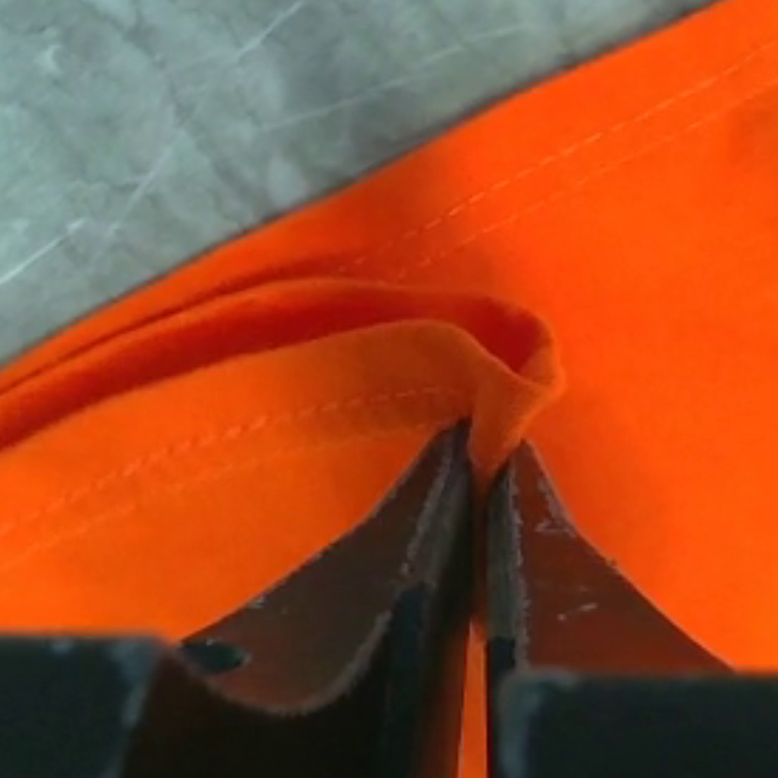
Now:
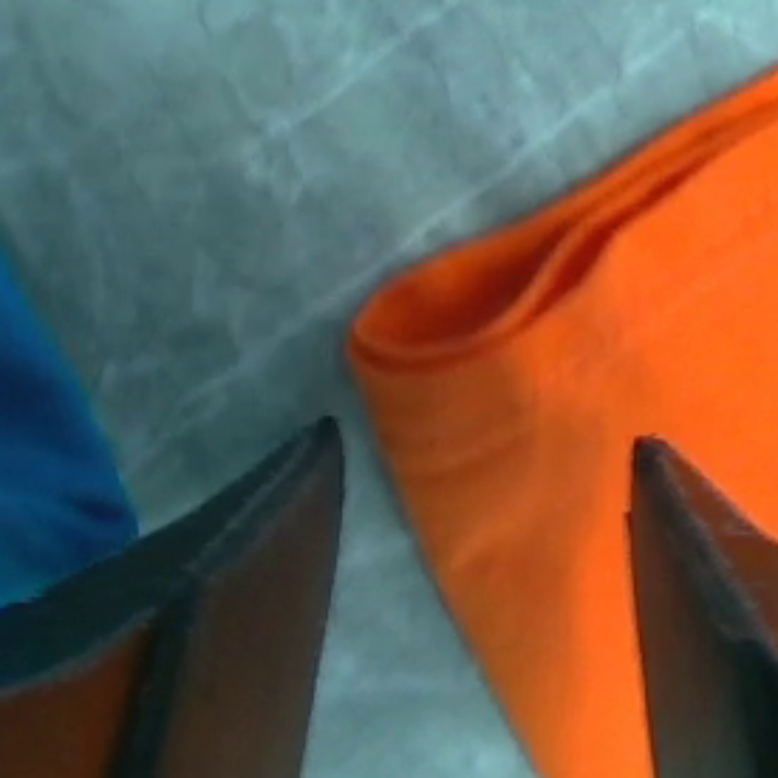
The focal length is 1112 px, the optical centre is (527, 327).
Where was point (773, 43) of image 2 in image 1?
[175, 244]
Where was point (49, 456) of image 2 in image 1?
out of view
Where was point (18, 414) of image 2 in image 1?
out of view
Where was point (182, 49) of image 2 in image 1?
out of view
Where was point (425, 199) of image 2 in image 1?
out of view
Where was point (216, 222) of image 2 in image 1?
out of view
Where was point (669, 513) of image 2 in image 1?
on the gripper
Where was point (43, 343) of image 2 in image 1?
out of view
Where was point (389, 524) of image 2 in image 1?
out of view
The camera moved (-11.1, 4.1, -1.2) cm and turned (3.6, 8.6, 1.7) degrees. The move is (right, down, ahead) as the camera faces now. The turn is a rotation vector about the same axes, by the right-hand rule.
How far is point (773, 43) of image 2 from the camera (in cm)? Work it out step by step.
Match in image 1: (175, 244)
Lens distortion: small
Without the rotation = (175, 244) rotated by (-3.6, -8.6, -1.7) degrees = (-20, 325)
Shift in x = -20 - 773 = -793 px
Pixels from centre = -20 - 527 = -547 px
Depth = (focal length * move right - pixels from centre * move ahead) / shift = (1112 * (-11.1) - (-547) * (-1.2)) / (-793) = (-12343.2 - 656.4) / (-793) = -12999.6 / (-793) = 16.4 cm
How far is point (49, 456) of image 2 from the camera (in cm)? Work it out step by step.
Match in image 1: out of view, so can't triangulate
Depth by eye ≈ 12.5 cm
